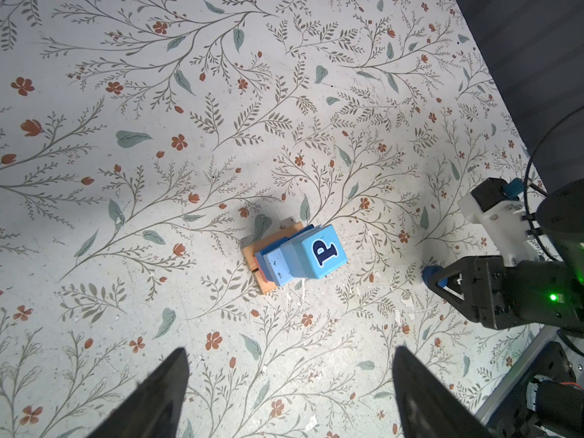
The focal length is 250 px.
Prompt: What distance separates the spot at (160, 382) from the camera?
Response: Around 75 millimetres.

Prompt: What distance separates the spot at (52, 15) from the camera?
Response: Around 258 millimetres.

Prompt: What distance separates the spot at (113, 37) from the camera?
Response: Around 275 millimetres.

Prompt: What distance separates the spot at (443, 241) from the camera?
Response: Around 393 millimetres.

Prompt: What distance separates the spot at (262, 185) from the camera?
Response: Around 308 millimetres.

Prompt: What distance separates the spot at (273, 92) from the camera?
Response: Around 333 millimetres.

